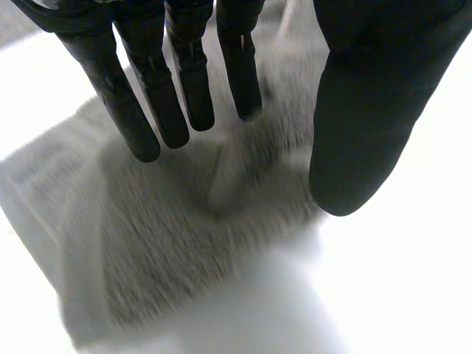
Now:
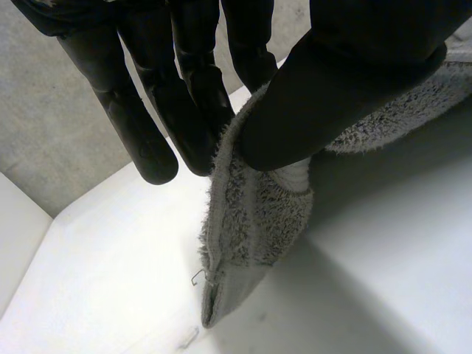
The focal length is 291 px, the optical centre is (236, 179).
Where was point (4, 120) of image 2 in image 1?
out of view
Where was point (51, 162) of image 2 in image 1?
out of view
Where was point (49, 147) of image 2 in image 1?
out of view
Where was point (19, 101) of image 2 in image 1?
out of view
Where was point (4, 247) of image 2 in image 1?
out of view
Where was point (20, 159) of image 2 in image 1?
out of view
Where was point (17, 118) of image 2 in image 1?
out of view
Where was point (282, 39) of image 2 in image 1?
out of view
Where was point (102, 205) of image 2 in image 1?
out of view
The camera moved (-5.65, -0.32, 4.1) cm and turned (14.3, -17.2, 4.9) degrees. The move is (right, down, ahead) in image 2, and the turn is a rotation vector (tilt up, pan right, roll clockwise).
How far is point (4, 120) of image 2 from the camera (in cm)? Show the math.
In image 1: out of view, so can't triangulate
Estimated depth: about 58.6 cm
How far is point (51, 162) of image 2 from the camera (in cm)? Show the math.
In image 1: out of view, so can't triangulate
Estimated depth: about 63.9 cm
